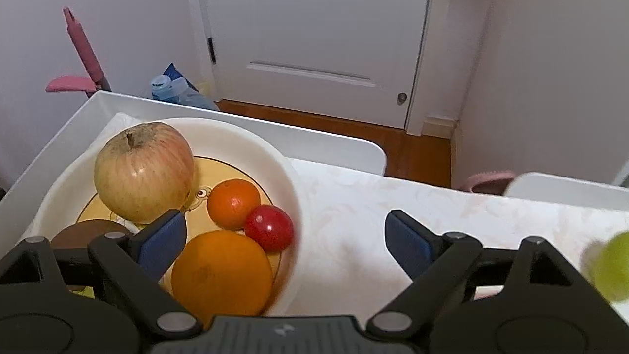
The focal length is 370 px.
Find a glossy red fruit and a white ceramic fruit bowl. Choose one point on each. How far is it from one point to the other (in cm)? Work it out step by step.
Glossy red fruit: pixel (268, 224), depth: about 21.3 cm
White ceramic fruit bowl: pixel (229, 144), depth: about 28.3 cm
Difference across the image: about 5.6 cm
Depth difference = 28.3 - 21.3 = 7.0 cm
Total distance = sqrt(difference across the image^2 + depth difference^2) = sqrt(5.6^2 + 7.0^2) = 9.0 cm
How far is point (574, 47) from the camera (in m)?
0.413
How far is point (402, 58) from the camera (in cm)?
115.2
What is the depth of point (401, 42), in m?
1.109
